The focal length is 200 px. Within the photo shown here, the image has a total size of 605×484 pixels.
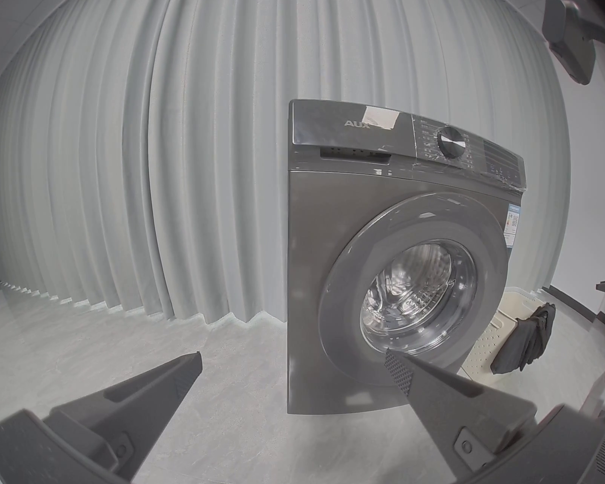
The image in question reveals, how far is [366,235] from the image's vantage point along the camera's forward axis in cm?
31.7

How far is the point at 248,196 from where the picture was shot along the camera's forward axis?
2.767 ft

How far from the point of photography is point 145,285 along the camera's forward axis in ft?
2.810

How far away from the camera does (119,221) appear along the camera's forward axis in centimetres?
77.3

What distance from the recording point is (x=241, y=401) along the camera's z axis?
540 millimetres

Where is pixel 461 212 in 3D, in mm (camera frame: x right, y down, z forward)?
(313, -62, 325)

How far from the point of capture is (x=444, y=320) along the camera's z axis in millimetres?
438

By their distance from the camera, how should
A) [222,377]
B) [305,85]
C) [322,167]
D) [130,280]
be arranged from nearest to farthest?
1. [322,167]
2. [222,377]
3. [305,85]
4. [130,280]

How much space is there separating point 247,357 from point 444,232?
33.14 inches

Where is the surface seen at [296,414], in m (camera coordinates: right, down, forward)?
(-0.010, 0.564, 0.504)

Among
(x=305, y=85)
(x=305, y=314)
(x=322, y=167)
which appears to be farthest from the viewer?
(x=305, y=85)

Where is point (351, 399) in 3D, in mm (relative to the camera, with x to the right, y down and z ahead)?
(158, 474, 480)

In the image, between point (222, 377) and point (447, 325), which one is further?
point (222, 377)

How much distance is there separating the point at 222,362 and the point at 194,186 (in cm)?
78.0

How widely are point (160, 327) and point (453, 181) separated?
52.09 inches

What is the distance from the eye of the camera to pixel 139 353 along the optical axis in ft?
2.114

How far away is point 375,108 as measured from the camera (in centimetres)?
29.2

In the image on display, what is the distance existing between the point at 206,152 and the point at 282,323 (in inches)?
36.54

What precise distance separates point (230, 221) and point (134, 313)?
89.6 cm

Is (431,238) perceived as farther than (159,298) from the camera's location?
No

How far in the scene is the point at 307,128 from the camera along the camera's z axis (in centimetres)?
29.0

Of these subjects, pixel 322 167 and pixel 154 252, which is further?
pixel 154 252

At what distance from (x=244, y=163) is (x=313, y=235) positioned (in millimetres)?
622
